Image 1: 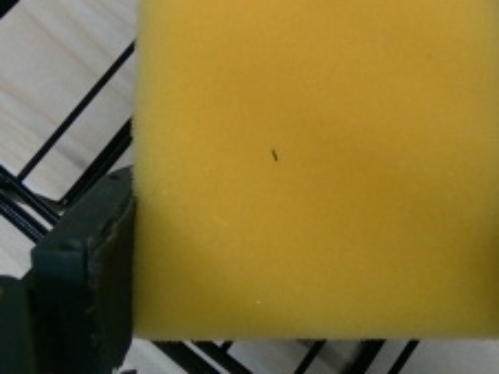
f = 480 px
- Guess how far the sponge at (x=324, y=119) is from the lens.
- 83 millimeters
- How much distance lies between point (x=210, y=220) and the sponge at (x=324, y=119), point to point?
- 27 millimeters
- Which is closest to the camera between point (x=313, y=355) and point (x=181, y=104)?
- Point (x=181, y=104)
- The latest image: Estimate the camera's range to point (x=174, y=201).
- 85 millimeters
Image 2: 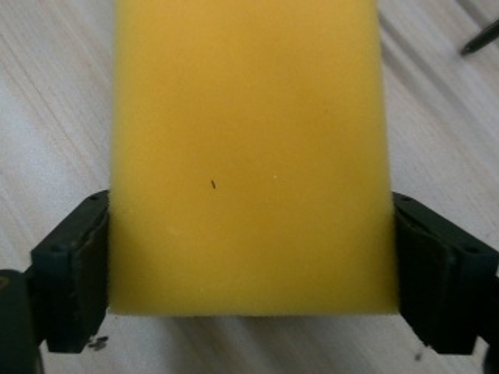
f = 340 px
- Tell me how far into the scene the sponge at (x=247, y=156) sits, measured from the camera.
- 82 millimeters
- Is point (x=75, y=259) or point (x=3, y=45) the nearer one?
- Point (x=75, y=259)
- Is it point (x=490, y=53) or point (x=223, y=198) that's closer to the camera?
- Point (x=223, y=198)
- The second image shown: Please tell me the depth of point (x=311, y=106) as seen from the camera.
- 85 millimeters
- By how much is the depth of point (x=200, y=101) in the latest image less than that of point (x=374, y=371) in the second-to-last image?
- 62 millimeters
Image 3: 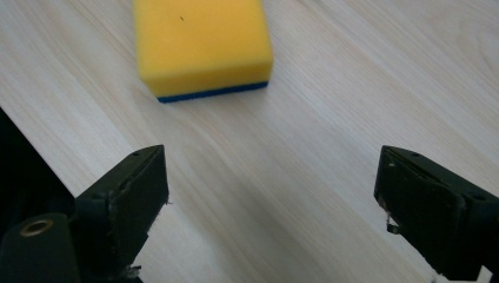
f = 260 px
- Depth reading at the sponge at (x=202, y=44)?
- 132 millimeters
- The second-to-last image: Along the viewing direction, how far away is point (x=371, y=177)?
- 85 millimeters
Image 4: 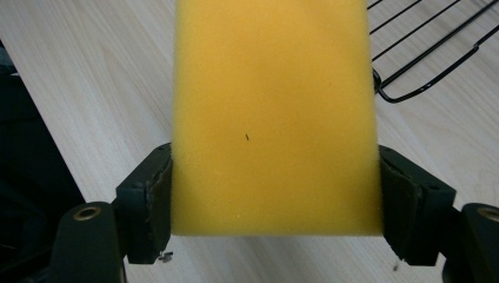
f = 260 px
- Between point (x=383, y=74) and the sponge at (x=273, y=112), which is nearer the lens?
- The sponge at (x=273, y=112)
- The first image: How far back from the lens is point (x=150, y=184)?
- 85 millimeters
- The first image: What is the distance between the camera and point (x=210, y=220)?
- 84 millimeters
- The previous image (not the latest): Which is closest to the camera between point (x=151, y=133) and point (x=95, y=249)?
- Point (x=95, y=249)
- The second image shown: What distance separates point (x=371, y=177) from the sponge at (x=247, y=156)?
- 30 millimeters
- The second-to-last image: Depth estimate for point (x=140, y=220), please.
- 75 millimeters
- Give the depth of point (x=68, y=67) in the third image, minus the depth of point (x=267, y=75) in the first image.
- 81 millimeters
